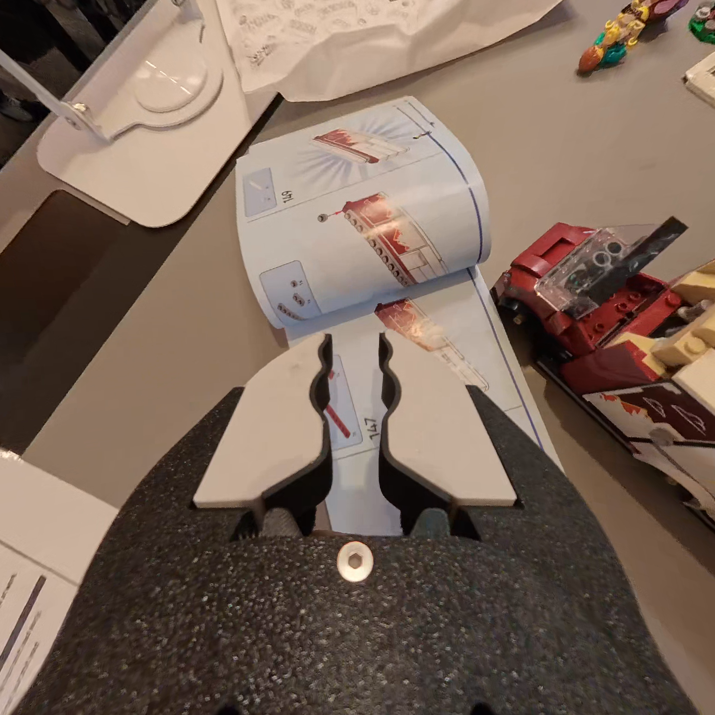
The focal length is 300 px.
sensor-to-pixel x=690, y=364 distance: 0.10 m
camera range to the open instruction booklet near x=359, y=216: 0.16 m
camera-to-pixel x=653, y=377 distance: 0.11 m
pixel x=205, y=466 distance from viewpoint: 0.07 m
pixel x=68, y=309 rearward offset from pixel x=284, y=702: 0.18 m
